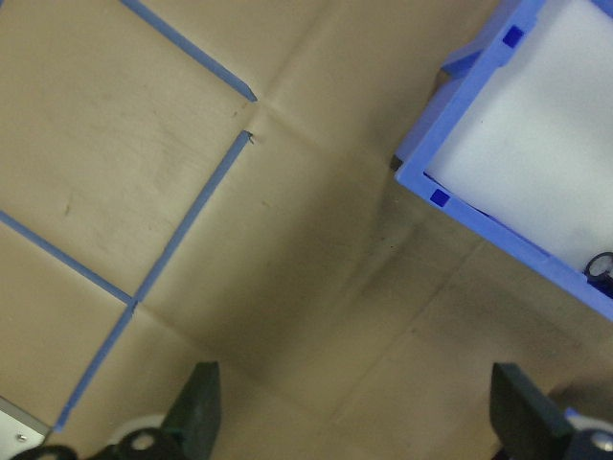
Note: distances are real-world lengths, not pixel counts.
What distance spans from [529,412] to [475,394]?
0.384 meters

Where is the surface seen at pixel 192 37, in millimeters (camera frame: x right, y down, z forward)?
(-103, -168, 386)

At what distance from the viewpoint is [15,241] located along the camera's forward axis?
44.6cm

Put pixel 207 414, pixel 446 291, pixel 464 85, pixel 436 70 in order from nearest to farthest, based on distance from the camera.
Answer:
1. pixel 207 414
2. pixel 464 85
3. pixel 436 70
4. pixel 446 291

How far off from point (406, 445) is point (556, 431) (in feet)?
1.381

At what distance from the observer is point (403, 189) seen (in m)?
0.409

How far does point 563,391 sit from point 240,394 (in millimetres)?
335

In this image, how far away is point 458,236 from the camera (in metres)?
0.418

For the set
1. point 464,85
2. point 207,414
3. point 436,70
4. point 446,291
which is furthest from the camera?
point 446,291

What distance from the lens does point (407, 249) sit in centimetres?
42.4

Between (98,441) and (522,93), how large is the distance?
1.841 feet

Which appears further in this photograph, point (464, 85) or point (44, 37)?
point (44, 37)

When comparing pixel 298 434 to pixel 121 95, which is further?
pixel 298 434

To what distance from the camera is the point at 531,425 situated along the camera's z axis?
0.372ft

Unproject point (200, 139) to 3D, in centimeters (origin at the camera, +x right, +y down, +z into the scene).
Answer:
(-10.1, -8.4, 40.9)

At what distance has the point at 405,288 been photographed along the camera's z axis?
435 mm

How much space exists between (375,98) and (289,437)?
0.365 m

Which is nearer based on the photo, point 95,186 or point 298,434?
point 95,186

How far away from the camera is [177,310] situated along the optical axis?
0.454 meters

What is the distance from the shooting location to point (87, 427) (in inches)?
19.59

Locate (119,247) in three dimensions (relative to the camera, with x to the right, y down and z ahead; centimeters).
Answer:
(-19.0, 1.7, 44.1)

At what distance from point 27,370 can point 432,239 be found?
45.4 centimetres

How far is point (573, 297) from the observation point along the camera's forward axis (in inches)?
16.79
